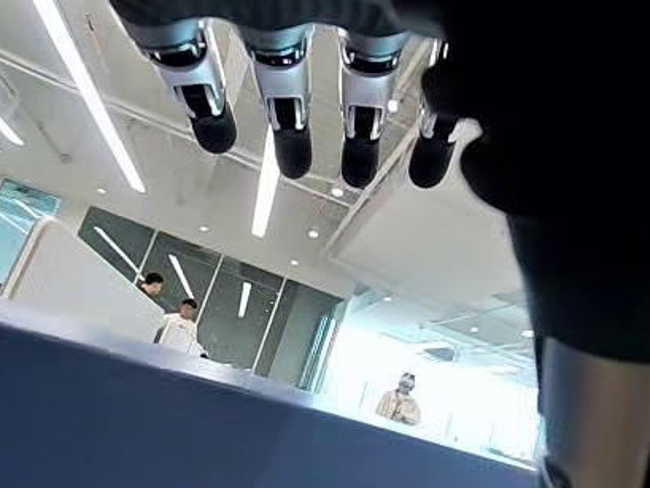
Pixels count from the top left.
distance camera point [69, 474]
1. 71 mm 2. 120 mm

1.

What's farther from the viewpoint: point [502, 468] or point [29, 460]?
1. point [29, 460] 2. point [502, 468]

2.

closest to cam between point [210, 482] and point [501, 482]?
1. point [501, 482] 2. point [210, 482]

2.

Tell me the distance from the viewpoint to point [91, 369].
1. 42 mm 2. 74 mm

2.

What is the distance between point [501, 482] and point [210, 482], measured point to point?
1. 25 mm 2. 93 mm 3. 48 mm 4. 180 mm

2.

